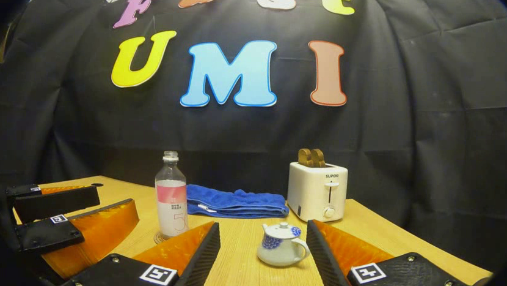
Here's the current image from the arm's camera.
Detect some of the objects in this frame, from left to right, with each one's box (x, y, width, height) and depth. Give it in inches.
1. yellow letter U: [111, 31, 66, 57]; 25.0 in
2. clear plastic bottle: [155, 151, 33, 88]; 11.4 in
3. blue letter M: [180, 40, 97, 67]; 26.4 in
4. blue towel: [187, 184, 101, 35]; 20.2 in
5. white ceramic teapot: [257, 222, 53, 44]; 10.2 in
6. white toaster: [287, 162, 61, 60]; 17.4 in

